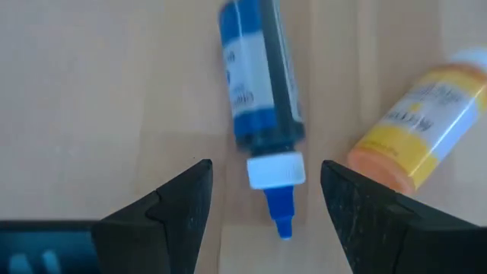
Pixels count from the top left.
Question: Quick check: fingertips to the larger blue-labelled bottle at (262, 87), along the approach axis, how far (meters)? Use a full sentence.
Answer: Along the tool axis, the larger blue-labelled bottle at (262, 87) sits beyond the tool tip by 0.020 meters.

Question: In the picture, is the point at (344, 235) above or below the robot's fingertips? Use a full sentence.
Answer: In the picture, the point at (344, 235) is below the robot's fingertips.

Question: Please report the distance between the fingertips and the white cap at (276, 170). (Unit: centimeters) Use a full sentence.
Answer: Right now, the white cap at (276, 170) is 0.6 centimeters from the gripper tips.

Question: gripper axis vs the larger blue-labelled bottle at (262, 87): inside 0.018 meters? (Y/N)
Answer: N

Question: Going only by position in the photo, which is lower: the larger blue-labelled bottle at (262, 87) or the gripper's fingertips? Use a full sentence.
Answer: In the photo, the gripper's fingertips appear lower than the larger blue-labelled bottle at (262, 87).

